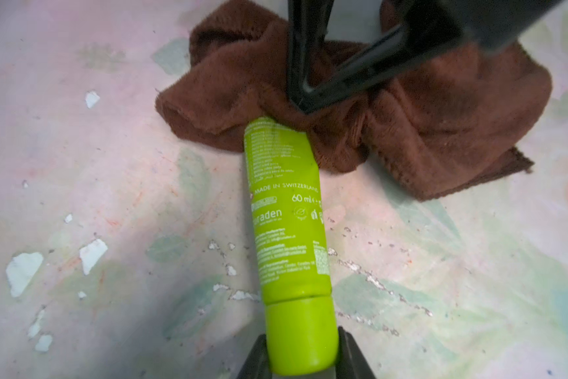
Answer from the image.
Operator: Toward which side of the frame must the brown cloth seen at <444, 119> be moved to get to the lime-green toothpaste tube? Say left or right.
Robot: left
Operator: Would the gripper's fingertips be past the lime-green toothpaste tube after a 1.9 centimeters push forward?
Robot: no
